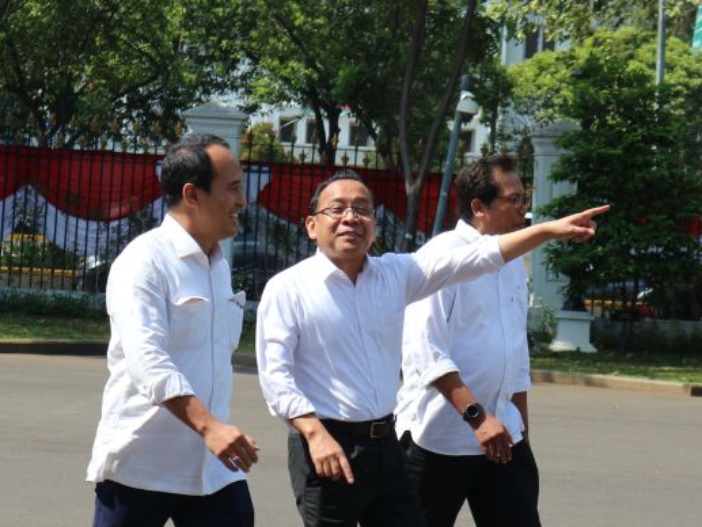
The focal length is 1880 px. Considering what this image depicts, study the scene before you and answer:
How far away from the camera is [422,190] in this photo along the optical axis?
88.7 ft

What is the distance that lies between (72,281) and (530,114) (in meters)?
30.2

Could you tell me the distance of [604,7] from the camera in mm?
26924

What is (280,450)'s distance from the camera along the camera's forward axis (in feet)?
42.3

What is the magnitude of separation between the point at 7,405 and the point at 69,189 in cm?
1202

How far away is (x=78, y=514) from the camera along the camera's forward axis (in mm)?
9730

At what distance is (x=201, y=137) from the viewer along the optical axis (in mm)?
5658

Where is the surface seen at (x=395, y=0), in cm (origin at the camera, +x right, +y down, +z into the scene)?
(100, -588, 4212)

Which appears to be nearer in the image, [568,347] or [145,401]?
[145,401]

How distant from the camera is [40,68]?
43055 millimetres

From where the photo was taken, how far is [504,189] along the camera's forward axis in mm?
6242

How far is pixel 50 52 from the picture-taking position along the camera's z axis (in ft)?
140

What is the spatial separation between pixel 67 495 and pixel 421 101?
34424 mm

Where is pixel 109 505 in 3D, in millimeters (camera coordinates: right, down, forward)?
(-672, 677, 5371)

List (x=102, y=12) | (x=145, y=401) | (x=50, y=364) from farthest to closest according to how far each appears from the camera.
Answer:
1. (x=102, y=12)
2. (x=50, y=364)
3. (x=145, y=401)

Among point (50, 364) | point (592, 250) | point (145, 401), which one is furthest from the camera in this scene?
point (592, 250)

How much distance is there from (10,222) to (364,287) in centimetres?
2146

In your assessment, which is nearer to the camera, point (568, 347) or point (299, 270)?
point (299, 270)

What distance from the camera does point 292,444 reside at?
5941 millimetres

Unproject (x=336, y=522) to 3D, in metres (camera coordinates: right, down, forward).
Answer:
(-0.04, 0.77, 5.64)

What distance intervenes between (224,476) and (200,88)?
136ft

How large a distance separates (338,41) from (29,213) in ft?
56.4
